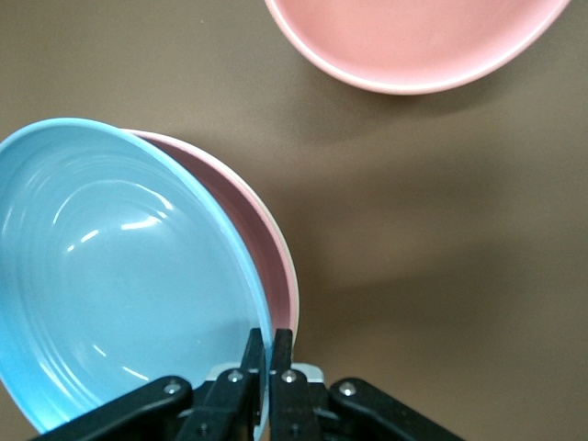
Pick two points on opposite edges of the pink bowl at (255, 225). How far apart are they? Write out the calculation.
Physical span ~ 12.3 cm
Edges: (174, 139), (299, 307)
Apparent span = sqrt((299 - 174)**2 + (307 - 139)**2) = 209 px
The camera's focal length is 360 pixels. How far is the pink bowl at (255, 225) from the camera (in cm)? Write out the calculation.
Depth = focal length * physical span / apparent span = 360 * 12.3 / 209 = 21.2 cm
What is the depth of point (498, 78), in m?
0.195
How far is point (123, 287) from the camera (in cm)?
20.1
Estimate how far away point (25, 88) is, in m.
0.231
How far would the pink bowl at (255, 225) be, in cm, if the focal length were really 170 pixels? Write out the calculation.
Depth = focal length * physical span / apparent span = 170 * 12.3 / 209 = 10.0 cm
